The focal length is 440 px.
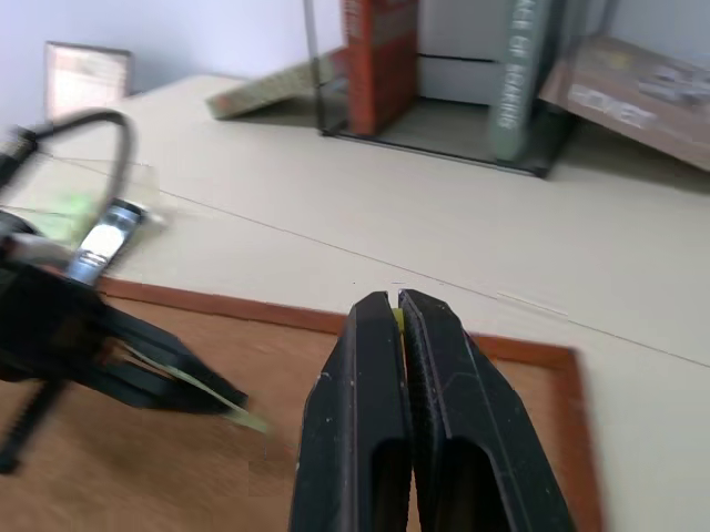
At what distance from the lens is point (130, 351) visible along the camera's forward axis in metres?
0.186

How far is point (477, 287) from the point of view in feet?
1.046

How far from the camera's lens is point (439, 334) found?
75 millimetres

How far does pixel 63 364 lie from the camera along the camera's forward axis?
0.170 metres

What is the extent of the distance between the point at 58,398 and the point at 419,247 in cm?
26.6

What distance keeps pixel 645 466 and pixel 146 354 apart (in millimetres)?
237

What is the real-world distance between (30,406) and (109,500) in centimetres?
6.0

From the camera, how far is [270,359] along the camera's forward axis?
0.877 ft

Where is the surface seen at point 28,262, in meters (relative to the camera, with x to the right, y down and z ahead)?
(-0.113, -0.001, 0.151)

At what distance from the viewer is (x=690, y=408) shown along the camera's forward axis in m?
0.229

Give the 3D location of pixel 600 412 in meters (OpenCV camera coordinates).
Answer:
(0.136, 0.079, 0.231)

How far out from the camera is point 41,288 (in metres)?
0.151

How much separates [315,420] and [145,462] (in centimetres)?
20.0

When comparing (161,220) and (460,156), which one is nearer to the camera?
(161,220)

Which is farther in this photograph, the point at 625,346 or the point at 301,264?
the point at 301,264

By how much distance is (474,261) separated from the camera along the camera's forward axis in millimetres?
343

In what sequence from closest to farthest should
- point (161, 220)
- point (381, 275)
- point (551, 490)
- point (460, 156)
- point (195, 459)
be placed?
point (551, 490)
point (195, 459)
point (381, 275)
point (161, 220)
point (460, 156)

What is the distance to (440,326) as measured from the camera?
77 mm

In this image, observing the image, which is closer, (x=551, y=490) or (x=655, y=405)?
(x=551, y=490)

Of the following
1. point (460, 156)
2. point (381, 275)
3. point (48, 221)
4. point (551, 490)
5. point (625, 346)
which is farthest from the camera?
point (460, 156)

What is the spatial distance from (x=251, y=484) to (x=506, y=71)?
1.350ft

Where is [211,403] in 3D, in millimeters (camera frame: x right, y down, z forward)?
(-57, 58, 181)

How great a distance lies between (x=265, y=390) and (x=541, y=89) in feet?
1.300
